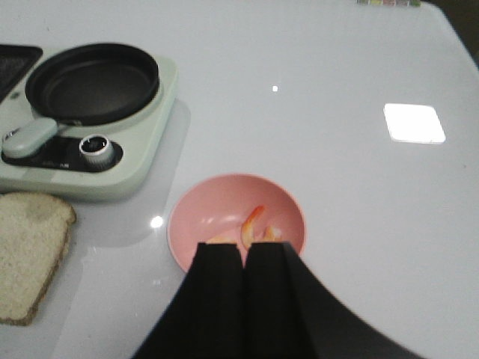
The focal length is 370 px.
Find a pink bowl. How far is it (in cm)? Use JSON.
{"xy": [213, 209], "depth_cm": 39.3}
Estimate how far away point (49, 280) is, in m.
0.34
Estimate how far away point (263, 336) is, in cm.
7.7
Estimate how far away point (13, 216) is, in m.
0.38
